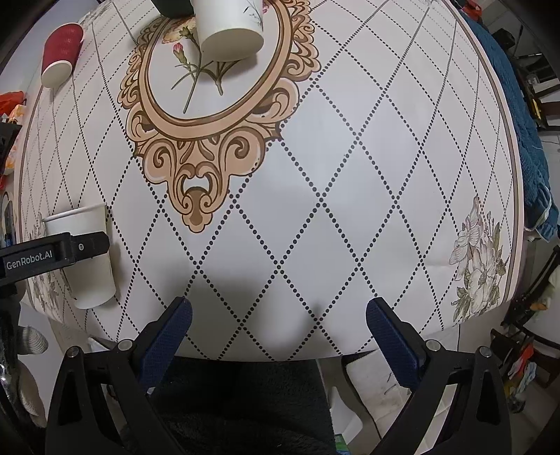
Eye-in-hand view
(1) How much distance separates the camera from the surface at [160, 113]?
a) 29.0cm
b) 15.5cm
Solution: b
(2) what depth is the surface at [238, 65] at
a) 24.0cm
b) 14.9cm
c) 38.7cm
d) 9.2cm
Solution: b
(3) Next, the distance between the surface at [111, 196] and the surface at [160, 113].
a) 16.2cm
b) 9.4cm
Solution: b
